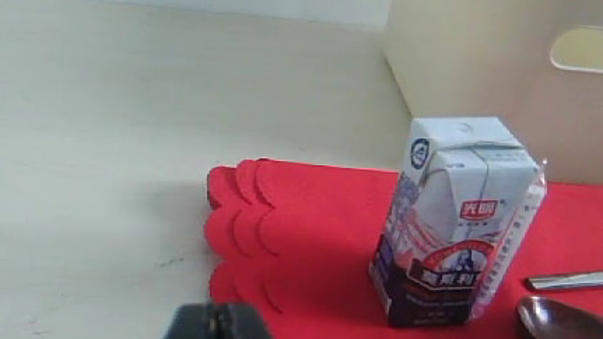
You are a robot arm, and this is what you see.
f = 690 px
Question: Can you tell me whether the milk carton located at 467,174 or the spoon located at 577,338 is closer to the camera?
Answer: The milk carton

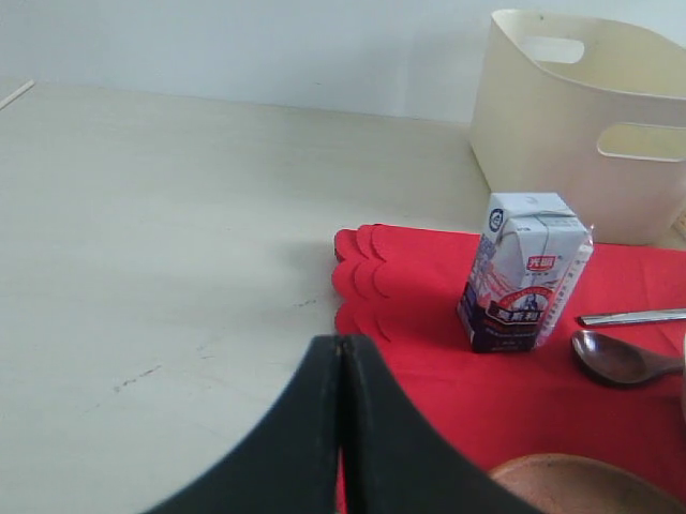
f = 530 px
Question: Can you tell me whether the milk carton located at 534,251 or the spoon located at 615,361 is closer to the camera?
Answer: The milk carton

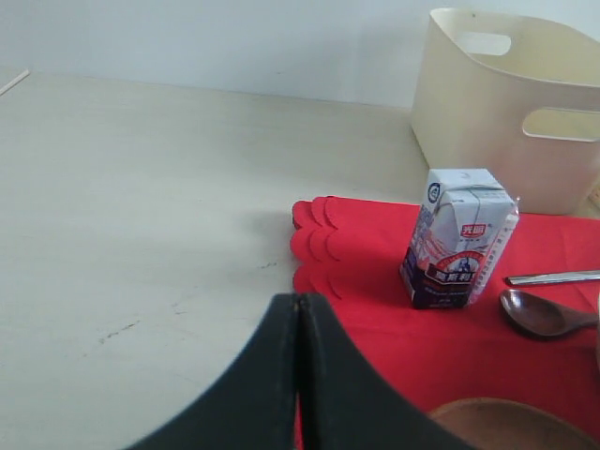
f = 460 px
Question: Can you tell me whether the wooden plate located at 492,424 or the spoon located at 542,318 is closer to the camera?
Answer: The wooden plate

